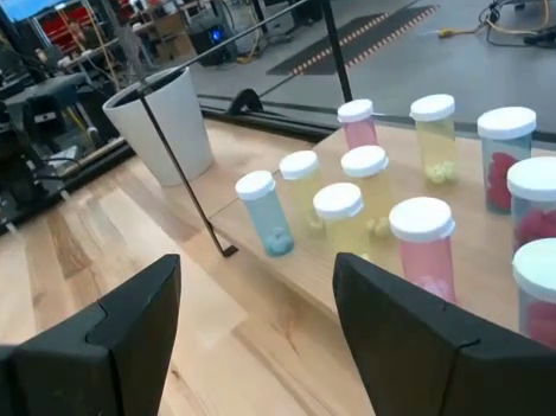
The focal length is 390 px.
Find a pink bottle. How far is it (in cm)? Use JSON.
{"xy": [356, 112], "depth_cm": 29.5}
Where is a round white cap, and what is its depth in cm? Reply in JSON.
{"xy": [422, 222], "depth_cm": 18.0}
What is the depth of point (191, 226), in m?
0.461
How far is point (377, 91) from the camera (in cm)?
248.4
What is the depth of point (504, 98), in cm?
189.2
